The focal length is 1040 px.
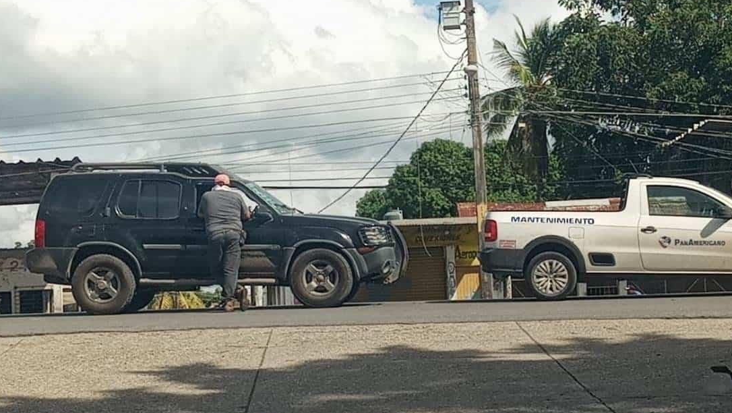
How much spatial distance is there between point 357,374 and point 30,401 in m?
2.69

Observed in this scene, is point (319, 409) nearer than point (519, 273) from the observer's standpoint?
Yes

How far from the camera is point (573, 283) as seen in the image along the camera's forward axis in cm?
1486

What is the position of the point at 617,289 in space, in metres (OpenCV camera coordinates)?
(6.50, 2.13, 26.85)

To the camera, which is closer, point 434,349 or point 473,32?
point 434,349

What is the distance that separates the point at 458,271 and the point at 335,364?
25.9 m

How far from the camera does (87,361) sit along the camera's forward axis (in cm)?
980

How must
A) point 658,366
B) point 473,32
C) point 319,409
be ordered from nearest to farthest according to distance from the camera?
point 319,409 < point 658,366 < point 473,32

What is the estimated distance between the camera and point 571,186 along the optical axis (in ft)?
138

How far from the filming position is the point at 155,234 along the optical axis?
45.2 ft

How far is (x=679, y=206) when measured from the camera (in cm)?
1486

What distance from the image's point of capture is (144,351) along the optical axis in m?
10.2

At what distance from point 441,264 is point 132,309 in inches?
849

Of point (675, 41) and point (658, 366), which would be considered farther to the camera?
point (675, 41)

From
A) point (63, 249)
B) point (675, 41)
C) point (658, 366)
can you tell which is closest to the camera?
point (658, 366)

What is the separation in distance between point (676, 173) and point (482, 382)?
102 feet

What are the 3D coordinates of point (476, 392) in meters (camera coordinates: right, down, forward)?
(0.87, 1.46, 8.19)

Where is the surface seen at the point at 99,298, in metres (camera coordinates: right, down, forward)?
(-3.54, 1.22, 13.79)

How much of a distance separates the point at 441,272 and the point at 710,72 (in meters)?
11.3

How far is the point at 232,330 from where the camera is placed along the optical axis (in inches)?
445

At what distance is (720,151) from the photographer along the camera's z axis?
3599 cm

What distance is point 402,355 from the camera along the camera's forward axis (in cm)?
984

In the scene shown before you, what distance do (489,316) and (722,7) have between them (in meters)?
26.9
